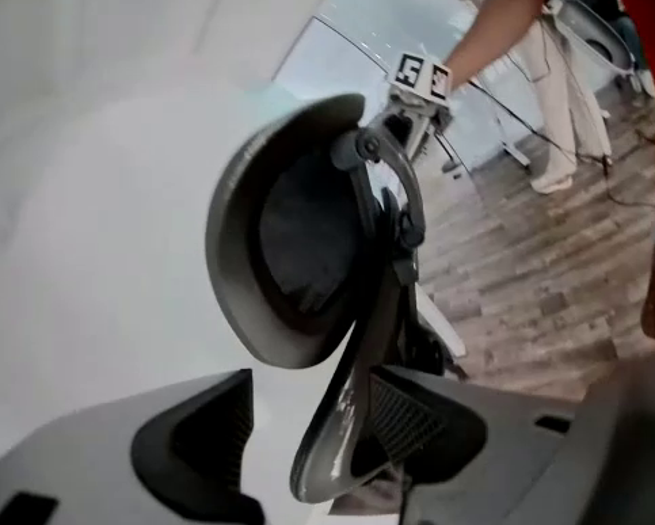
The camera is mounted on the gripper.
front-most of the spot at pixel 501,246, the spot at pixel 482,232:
the spot at pixel 501,246
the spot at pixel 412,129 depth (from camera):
320 mm
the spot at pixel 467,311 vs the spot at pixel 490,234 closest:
the spot at pixel 467,311
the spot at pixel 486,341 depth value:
884 mm
